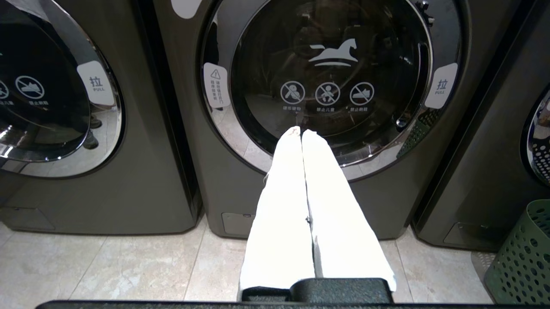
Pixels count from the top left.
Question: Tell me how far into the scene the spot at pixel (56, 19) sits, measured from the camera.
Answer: 528 millimeters

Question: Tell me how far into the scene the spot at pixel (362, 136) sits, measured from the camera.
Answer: 677 millimeters

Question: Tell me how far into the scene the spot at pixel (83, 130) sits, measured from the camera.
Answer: 690 millimeters

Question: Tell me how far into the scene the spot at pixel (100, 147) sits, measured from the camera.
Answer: 714 millimeters

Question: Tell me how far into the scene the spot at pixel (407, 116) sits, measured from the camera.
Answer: 633 millimeters

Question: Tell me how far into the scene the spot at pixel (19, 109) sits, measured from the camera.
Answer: 665 millimeters

